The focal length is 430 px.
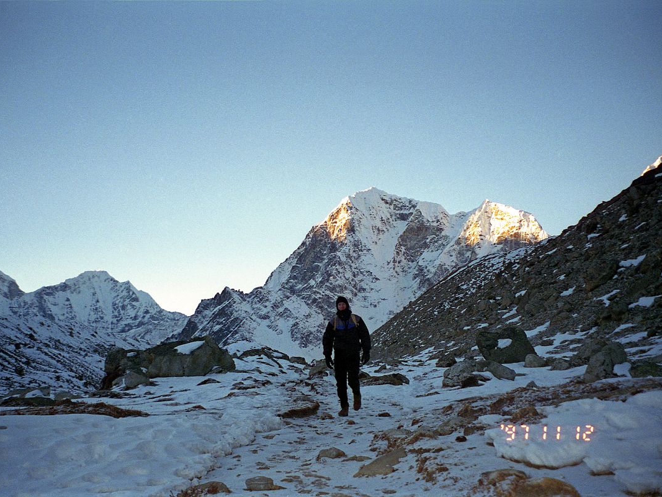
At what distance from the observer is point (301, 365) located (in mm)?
39427

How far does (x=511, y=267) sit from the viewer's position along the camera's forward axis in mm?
38117

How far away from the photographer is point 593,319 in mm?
14448

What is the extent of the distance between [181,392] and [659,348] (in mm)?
12722

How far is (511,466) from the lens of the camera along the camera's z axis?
3.71 metres

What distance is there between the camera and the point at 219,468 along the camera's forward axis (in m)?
5.41

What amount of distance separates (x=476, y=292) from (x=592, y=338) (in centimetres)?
2788

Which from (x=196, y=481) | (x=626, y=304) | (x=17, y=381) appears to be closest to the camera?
(x=196, y=481)

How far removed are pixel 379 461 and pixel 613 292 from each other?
45.3 feet

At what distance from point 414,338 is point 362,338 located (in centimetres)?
3350

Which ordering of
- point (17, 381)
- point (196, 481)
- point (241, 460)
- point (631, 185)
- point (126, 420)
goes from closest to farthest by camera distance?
point (196, 481) → point (241, 460) → point (126, 420) → point (631, 185) → point (17, 381)

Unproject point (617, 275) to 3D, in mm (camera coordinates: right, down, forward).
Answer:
(10558, 1005, 16345)

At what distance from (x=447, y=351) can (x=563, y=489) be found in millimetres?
24603

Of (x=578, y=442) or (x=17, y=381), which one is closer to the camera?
(x=578, y=442)

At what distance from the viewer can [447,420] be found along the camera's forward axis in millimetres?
6129

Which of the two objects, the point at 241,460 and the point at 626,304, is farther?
the point at 626,304

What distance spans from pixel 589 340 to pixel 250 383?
10.9 m

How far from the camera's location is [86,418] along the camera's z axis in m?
6.51

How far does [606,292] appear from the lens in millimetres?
15901

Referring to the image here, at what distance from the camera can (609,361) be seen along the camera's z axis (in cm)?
691

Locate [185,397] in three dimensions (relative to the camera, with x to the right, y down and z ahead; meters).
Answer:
(-4.25, 4.37, 12.49)

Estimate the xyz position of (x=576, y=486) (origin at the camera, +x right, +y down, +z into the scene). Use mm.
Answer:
(1705, 1652, 3063)

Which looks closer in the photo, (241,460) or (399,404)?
(241,460)
